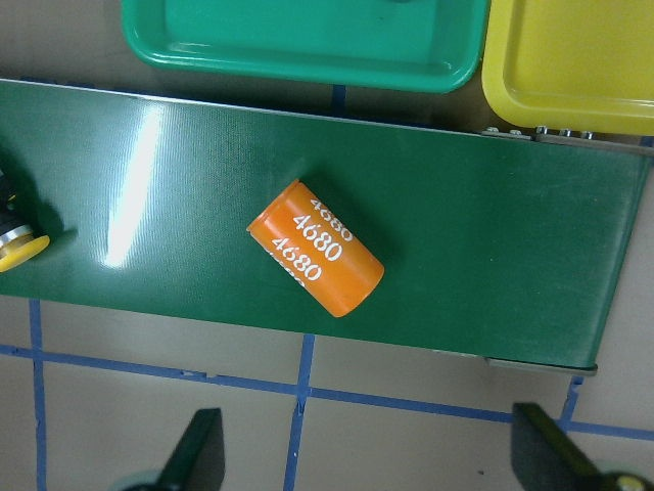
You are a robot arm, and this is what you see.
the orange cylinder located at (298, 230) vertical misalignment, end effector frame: up 5 centimeters
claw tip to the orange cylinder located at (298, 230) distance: 15 centimeters
